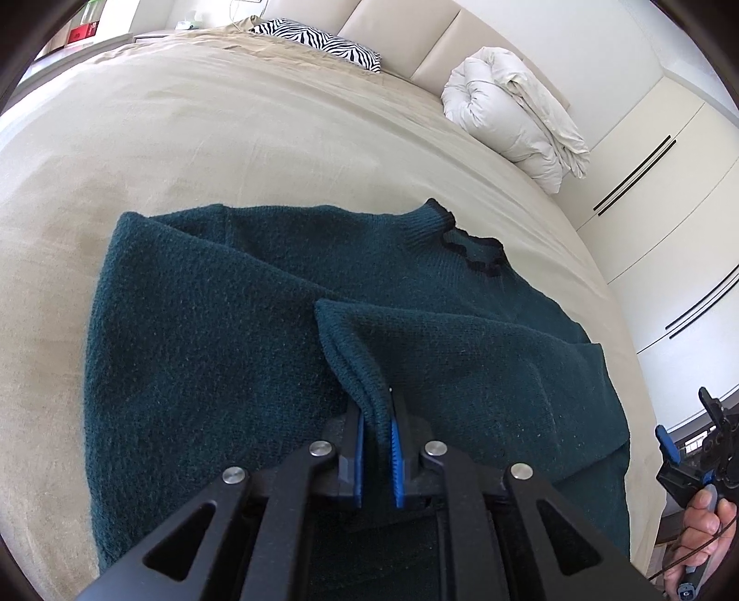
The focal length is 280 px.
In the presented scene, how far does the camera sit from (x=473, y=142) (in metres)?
0.777

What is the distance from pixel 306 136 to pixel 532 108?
1037mm

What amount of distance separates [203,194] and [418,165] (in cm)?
30.5

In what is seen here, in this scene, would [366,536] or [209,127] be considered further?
[209,127]

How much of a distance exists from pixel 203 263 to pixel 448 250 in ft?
0.660

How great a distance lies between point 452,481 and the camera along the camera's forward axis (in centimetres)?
6.4

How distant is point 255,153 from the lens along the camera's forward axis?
0.192 meters

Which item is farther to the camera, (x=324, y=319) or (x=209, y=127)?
(x=209, y=127)

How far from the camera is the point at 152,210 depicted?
0.119 meters

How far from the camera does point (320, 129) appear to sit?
0.276 m

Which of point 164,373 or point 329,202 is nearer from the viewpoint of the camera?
point 164,373

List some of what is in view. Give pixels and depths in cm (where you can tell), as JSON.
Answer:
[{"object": "rolled white duvet", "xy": [513, 115], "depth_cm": 76.8}, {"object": "zebra-print pillow", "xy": [323, 44]}]

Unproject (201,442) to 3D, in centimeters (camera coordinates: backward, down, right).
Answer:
(-8.5, 4.7, -6.3)

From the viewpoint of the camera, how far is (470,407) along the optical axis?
15.8 centimetres

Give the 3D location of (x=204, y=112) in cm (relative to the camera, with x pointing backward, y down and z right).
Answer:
(-19.3, -20.9, -16.9)

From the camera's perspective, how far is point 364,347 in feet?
0.433

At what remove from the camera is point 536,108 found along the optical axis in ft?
2.335

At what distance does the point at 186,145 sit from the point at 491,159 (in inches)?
33.81
